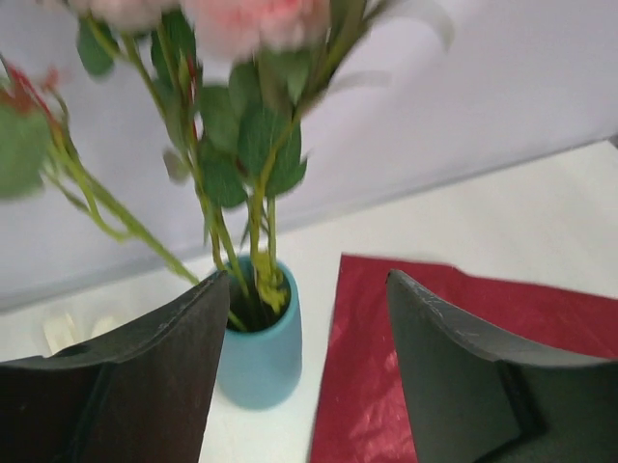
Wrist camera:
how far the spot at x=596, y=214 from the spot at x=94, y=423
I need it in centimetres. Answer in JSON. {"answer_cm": 75.9}
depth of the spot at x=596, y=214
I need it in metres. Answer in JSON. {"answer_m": 0.621}
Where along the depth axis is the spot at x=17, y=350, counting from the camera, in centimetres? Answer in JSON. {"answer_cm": 44.4}
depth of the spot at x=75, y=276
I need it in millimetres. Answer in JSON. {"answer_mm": 495}
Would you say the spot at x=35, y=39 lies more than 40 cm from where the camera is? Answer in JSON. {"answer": false}
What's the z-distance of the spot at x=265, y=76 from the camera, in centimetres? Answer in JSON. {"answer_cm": 17.2}
